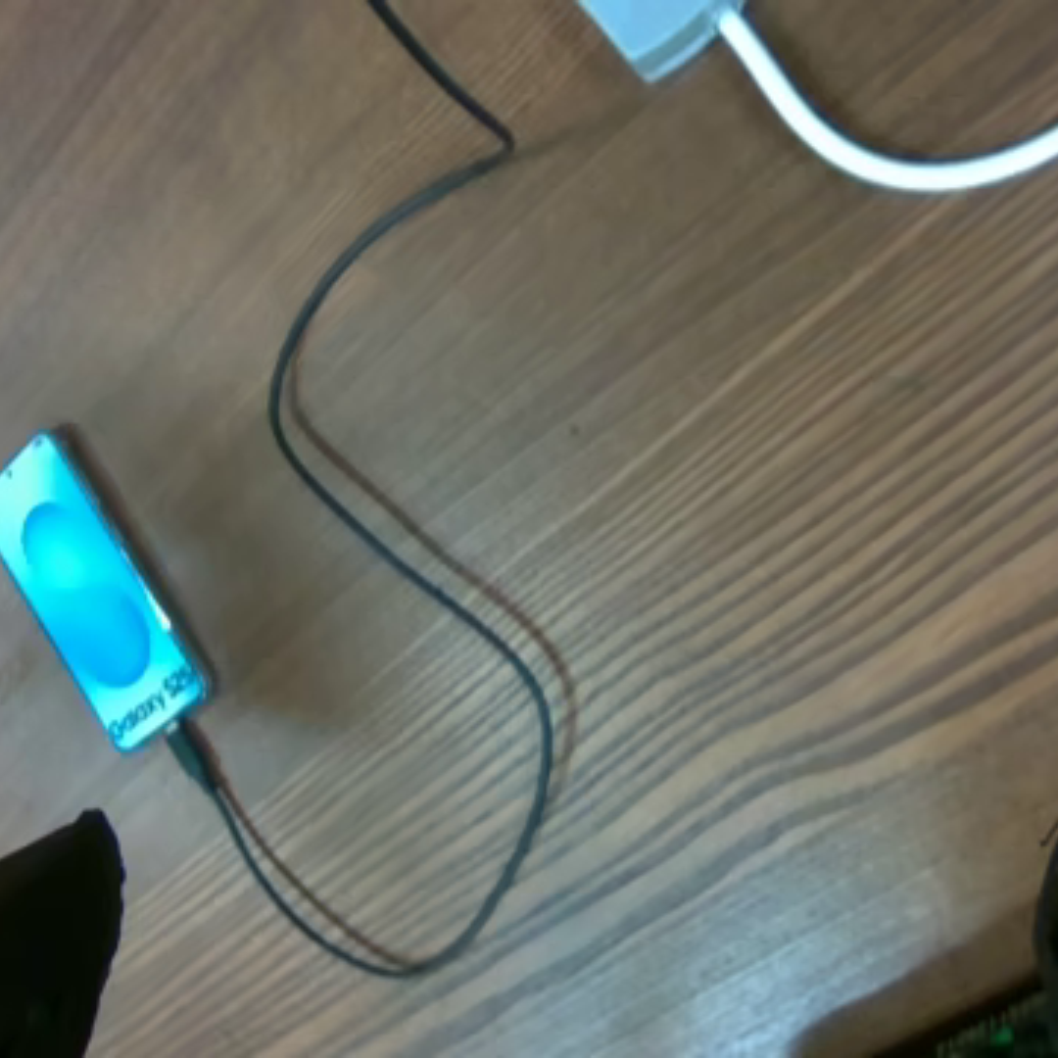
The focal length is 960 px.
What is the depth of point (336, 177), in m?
0.375
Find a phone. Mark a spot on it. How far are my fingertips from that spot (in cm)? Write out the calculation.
Where the fingertips would meet: at (579, 876), depth ≈ 9.5 cm
Phone: at (124, 645), depth ≈ 43.6 cm
Forward = object depth − fingertip depth = 43.6 − 9.5 = 34.1 cm
Right of the fingertips ≈ -20.9 cm
Down from the fingertips ≈ 2.0 cm
Total distance = √(forward² + right² + down²) = √(34.1² + (-20.9)² + 2.0²) = 40.0 cm
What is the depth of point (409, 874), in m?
0.411
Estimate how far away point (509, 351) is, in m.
0.361
